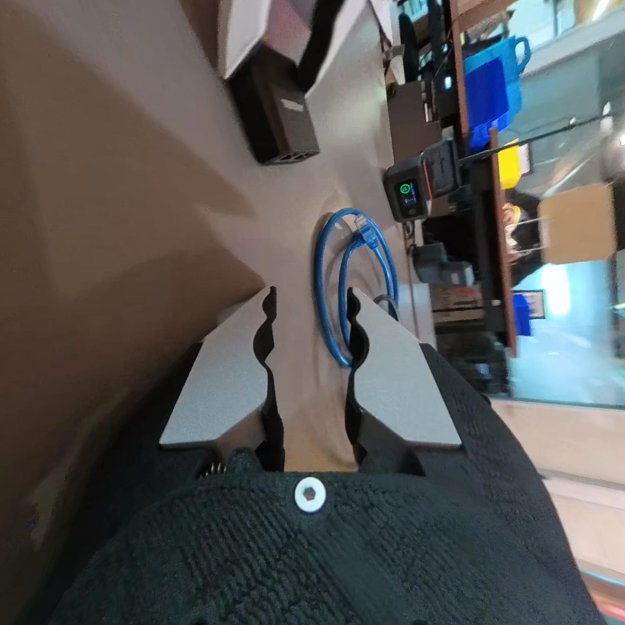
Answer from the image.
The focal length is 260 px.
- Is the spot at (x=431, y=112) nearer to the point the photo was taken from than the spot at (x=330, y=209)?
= No.
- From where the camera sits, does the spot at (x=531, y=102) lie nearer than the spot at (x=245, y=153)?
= No.
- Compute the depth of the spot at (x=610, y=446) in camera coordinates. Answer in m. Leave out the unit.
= 2.99
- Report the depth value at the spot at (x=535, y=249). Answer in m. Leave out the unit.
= 1.33
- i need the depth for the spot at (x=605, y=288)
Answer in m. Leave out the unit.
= 2.79
